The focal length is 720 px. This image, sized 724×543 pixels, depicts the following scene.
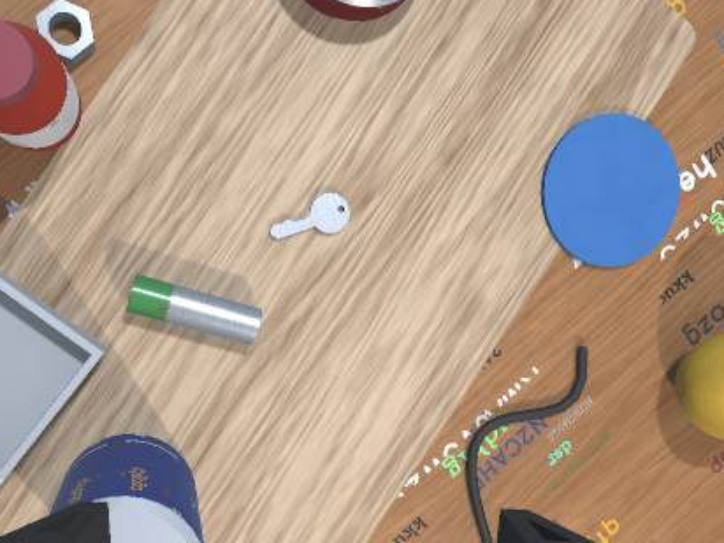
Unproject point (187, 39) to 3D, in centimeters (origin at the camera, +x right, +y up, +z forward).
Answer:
(-9.4, 12.4, 39.2)

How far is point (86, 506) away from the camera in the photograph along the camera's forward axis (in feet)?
0.299

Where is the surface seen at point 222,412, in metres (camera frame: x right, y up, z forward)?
(-0.080, -0.081, 0.404)

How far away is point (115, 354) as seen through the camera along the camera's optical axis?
0.387m

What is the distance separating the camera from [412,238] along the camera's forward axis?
1.412 ft

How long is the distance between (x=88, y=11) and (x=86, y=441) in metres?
0.230

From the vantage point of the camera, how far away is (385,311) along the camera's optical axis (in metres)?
0.428

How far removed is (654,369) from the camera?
479 millimetres

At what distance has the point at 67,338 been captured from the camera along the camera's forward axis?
0.377 m

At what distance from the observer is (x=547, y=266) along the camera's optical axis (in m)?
0.455

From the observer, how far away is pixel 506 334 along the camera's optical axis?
45.0 cm

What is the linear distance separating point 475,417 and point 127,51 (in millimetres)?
291

